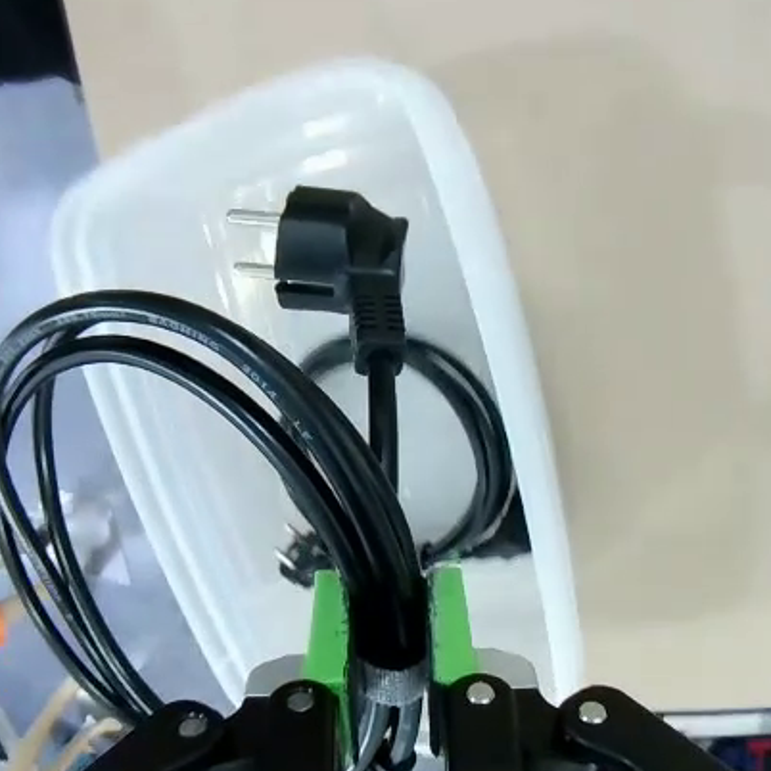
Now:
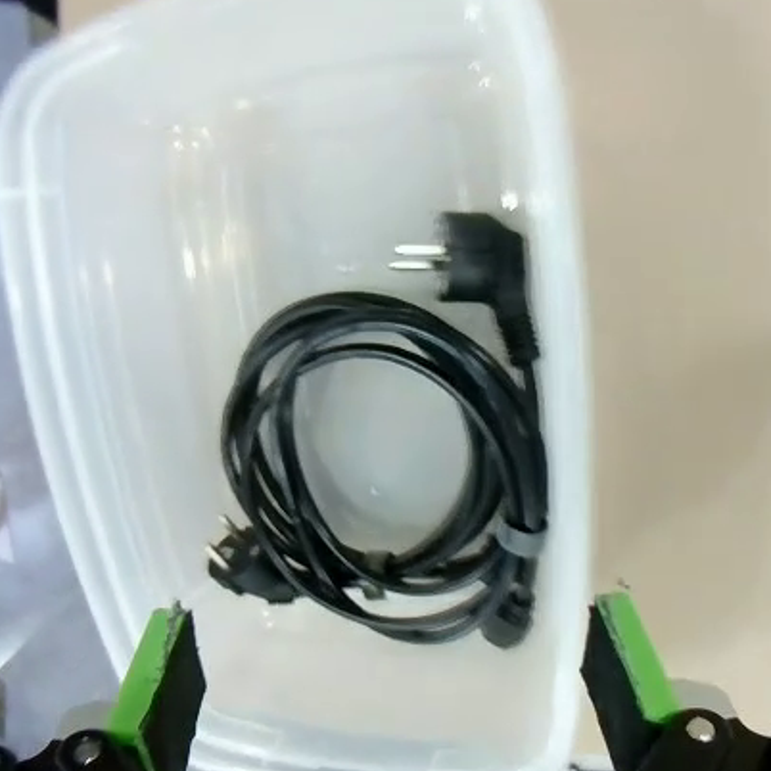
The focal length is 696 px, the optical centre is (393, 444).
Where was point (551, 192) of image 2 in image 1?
[472, 252]
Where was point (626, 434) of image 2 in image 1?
[613, 421]
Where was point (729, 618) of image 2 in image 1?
[735, 576]
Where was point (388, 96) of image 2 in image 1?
[368, 162]
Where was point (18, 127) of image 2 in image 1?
[69, 240]
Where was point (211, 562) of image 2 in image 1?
[282, 565]
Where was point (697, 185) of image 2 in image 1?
[642, 197]
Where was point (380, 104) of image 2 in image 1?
[363, 169]
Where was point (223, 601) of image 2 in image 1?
[294, 595]
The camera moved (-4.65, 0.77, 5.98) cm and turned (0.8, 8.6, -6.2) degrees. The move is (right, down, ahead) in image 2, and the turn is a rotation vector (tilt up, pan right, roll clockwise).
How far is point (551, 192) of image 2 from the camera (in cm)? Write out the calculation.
In image 1: (472, 252)
Lens distortion: too large to triangulate
Depth by eye ~ 18.8 cm
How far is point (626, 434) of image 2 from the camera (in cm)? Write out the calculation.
In image 1: (613, 421)
Lens distortion: too large to triangulate
Depth by eye ~ 31.9 cm
